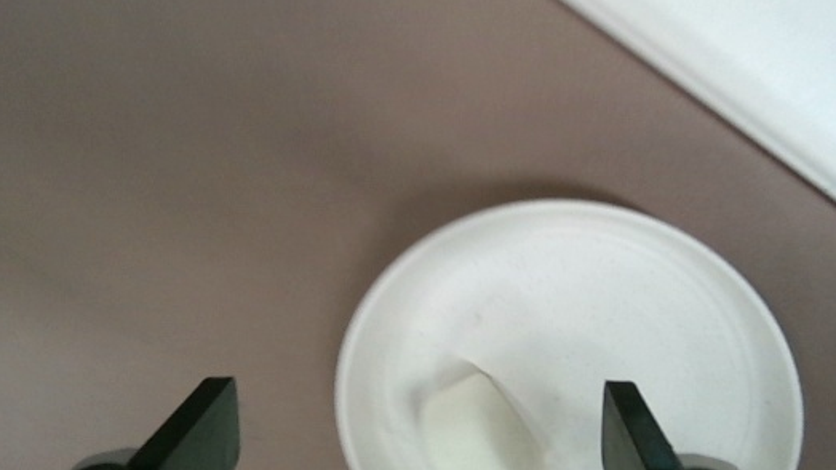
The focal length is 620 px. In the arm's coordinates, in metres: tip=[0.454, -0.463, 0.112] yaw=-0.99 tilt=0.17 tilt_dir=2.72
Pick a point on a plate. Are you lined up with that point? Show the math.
Plate: pixel (558, 296)
Where the gripper would land: (471, 278)
Error right in the picture ~ 0.039 m
Error up in the picture ~ -0.009 m
Picture right, in the arm's axes = (cos(yaw), sin(yaw)) = (cos(-0.99), sin(-0.99)) = (0.549, -0.836)
Picture up, in the arm's axes = (-sin(yaw), cos(yaw)) = (0.836, 0.549)
Move = error right * picture right + error up * picture up = 0.039 * (0.549, -0.836) + (-0.009) * (0.836, 0.549) = (0.014, -0.038) m
Target = tip + move = (0.454, -0.463) + (0.014, -0.038) = (0.468, -0.501) m
Length of the move = sqrt(0.014**2 + (-0.038)**2) = 0.040 m
Lined up (within 0.02 m)? 0.040 >= 0.02, so no
